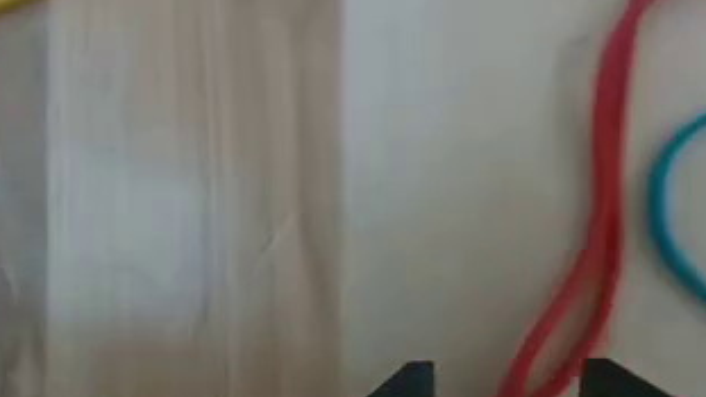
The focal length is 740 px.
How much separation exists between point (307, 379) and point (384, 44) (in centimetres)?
5.3

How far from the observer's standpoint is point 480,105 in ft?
0.380

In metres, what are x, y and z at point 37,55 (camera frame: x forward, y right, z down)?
(0.117, -0.046, -0.021)

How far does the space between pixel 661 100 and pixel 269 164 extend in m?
0.063

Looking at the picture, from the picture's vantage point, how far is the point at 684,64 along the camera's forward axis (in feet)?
0.381

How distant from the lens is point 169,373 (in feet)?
0.371

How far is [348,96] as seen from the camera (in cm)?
11.6

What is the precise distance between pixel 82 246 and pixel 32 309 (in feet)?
0.039

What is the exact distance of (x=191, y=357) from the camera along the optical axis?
11.3 cm

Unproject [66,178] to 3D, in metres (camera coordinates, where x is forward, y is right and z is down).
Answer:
(0.116, -0.042, -0.003)

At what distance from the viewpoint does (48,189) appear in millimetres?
115

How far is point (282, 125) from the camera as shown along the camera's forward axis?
11.6cm

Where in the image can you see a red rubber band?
[591,293]

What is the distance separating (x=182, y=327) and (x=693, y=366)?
0.081m

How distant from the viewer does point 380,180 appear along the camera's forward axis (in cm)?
11.5
